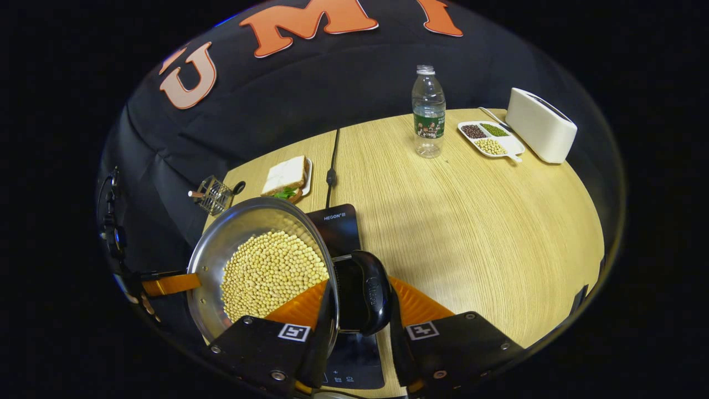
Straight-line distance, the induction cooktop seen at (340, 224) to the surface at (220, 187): 16.0 inches.
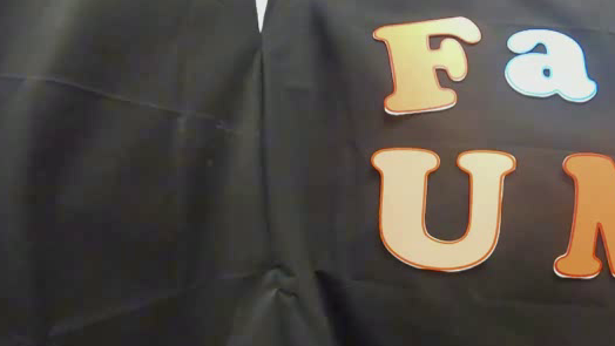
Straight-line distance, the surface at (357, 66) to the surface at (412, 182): 14.5 inches.
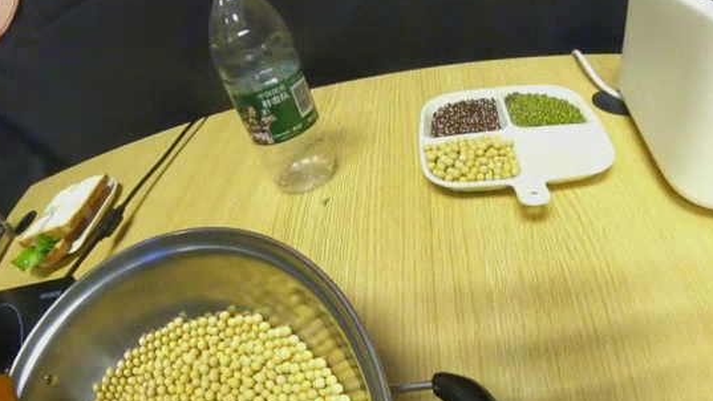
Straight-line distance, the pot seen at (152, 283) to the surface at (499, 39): 20.6 inches.
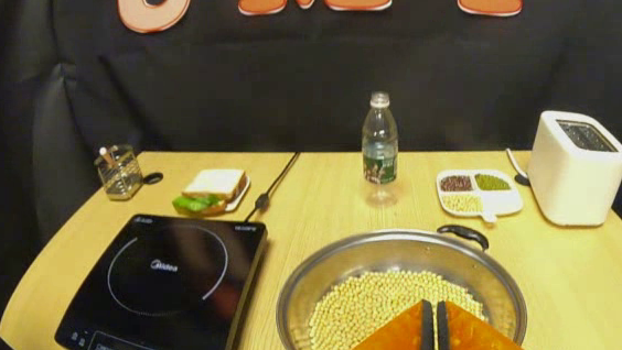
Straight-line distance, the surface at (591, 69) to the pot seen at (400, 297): 30.2 inches.
